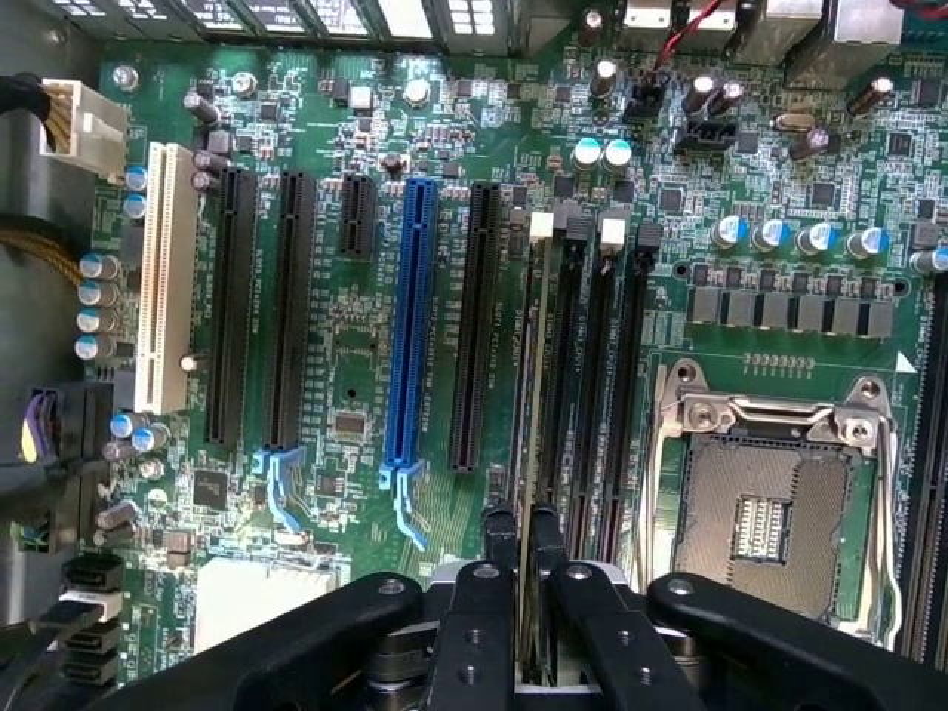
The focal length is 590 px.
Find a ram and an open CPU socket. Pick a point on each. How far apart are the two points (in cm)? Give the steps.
Ram: at (533, 372), depth ≈ 18.4 cm
Open CPU socket: at (763, 504), depth ≈ 18.2 cm
Gap across the image ≈ 8.3 cm
Depth gap = 18.4 − 18.2 = 0.2 cm
Straight-line distance = √(gap across the image² + depth gap²) = √(8.3² + 0.2²) = 8.3 cm
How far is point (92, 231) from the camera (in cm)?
19.8
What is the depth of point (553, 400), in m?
0.18
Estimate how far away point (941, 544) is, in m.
0.18
